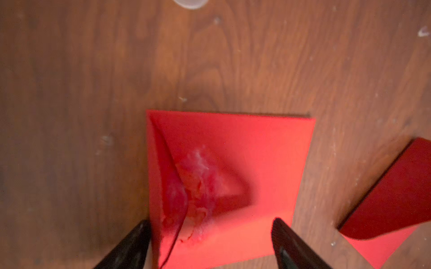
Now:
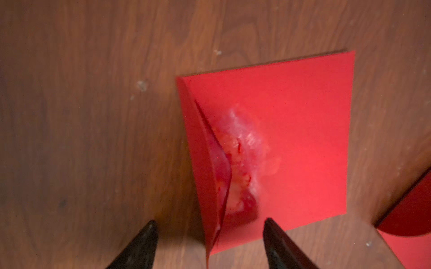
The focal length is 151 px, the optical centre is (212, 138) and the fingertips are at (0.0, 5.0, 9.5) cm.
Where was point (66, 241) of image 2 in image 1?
out of view
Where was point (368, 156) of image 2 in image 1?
[330, 173]
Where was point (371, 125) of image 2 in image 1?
[332, 146]
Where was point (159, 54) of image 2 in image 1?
[122, 108]
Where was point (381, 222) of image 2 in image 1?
[343, 225]
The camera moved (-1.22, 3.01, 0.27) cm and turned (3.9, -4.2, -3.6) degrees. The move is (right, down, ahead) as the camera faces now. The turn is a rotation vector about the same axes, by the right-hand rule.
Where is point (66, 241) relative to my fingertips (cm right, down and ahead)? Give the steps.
Same point in image 1: out of view, so can't triangulate
Depth ≈ 9.0 cm
Right of the camera ≈ -8.8 cm
Down from the camera ≈ 5.8 cm
Offset = (right, down, depth) - fingertips = (-8.8, 5.8, 9.0) - (0.0, 5.0, 9.5) = (-8.8, 0.8, -0.5) cm
Between the fingers? no
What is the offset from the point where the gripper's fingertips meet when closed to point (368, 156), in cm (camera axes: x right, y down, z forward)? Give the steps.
Same point in image 1: (330, 173)
Lens distortion: small
Corrected for the turn = (330, 173) rotated by (-3.9, 4.2, 3.6) degrees = (349, 195)
Shift in y = 195 - 156 = 39 px
Pixels from centre = 195 - 138 = 57 px
Depth = (focal length · move down - pixels from centre · move ahead) / shift = (151 · 3.01 - 57 · 0.27) / 39 = (454.51 - 15.39) / 39 = 439.12 / 39 = 11.3 cm
Right of the camera = (x - centre x) · depth / focal length = (368 - 212) · 11.3 / 151 = 11.7 cm
Down from the camera = (y - centre y) · depth / focal length = (156 - 138) · 11.3 / 151 = 1.3 cm
Offset = (right, down, depth) - fingertips = (11.7, 1.3, 11.3) - (0.0, 5.0, 9.5) = (11.7, -3.7, 1.8) cm
Between the fingers? no
